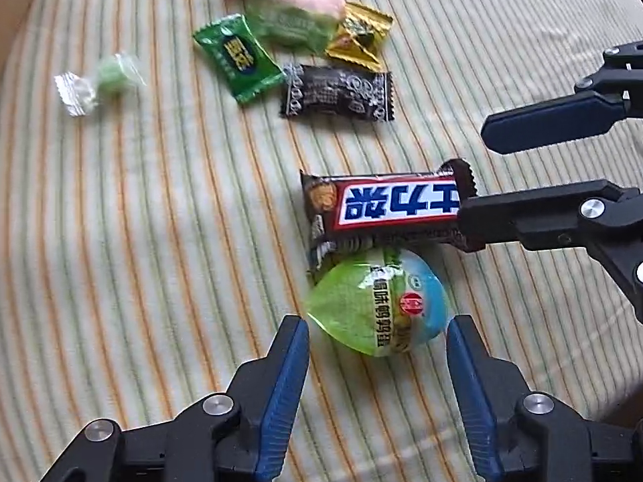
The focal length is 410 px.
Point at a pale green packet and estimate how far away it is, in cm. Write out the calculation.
Pixel: (380, 302)
Edges: (338, 261), (420, 343)
Apparent size = √((420 − 338)² + (343 − 261)²) = 116 px
True size ≈ 4.2 cm
Distance = focal length × true size ÷ apparent size = 410 × 4.2 ÷ 116 = 14.8 cm
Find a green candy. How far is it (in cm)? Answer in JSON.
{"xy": [227, 39], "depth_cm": 16.6}
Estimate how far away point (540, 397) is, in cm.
7.4
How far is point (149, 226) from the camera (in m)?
0.138
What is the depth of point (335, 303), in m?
0.140
